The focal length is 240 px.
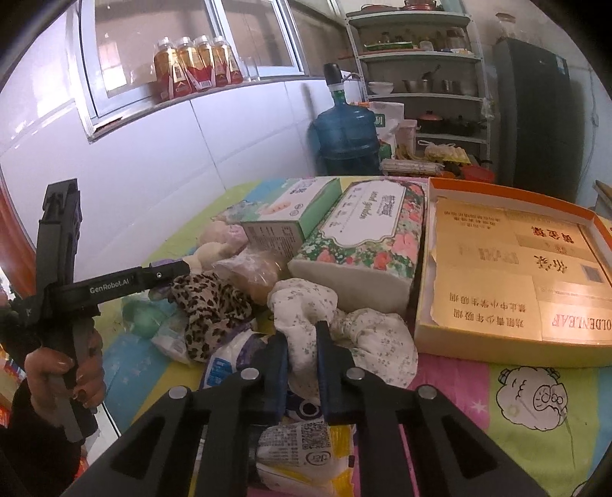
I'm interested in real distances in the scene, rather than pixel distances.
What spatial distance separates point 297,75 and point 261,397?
3.954 feet

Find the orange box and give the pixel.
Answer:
(516, 267)

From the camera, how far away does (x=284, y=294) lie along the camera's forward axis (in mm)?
126

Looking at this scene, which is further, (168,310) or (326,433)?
(168,310)

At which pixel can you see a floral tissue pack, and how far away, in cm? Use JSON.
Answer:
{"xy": [363, 244], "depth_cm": 14.6}

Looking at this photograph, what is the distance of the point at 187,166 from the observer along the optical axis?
443 millimetres

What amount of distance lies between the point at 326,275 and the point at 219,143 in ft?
1.717

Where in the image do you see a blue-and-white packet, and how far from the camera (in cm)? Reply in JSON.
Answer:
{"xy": [233, 359], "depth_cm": 13.9}

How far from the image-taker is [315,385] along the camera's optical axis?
10.1 centimetres

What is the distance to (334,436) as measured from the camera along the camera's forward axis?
9.6 cm

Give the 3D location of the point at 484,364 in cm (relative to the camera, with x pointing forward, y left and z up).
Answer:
(11.1, -11.9, -6.4)

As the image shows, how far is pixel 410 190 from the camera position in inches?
7.62

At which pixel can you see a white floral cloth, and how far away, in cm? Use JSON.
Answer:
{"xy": [367, 328], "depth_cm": 13.2}

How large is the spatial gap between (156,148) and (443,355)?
21.56 inches

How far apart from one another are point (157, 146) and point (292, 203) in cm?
38.5

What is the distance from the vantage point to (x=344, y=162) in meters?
0.899

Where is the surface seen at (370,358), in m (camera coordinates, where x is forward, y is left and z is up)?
(0.110, -0.034, -0.046)

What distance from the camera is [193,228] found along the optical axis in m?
0.406

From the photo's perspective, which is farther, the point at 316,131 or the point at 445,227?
the point at 316,131

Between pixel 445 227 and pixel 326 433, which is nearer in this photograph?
pixel 326 433

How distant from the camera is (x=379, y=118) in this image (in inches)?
40.24
